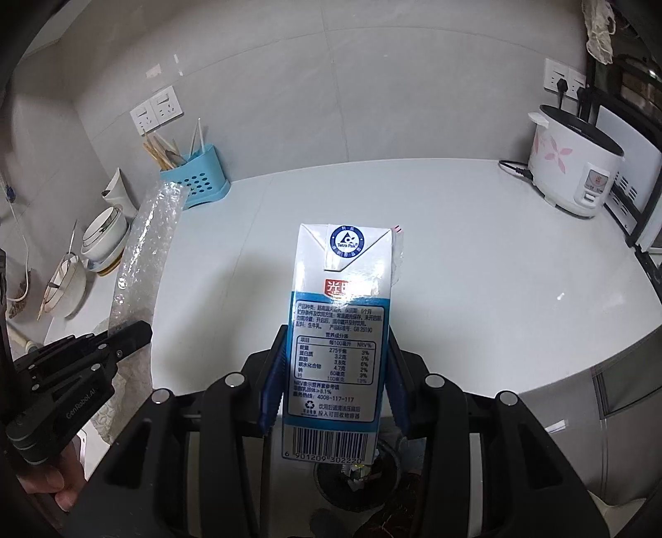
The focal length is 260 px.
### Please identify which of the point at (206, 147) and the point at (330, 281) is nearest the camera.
The point at (330, 281).

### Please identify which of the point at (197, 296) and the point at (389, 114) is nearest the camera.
The point at (197, 296).

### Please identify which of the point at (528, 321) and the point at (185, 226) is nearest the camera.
The point at (528, 321).

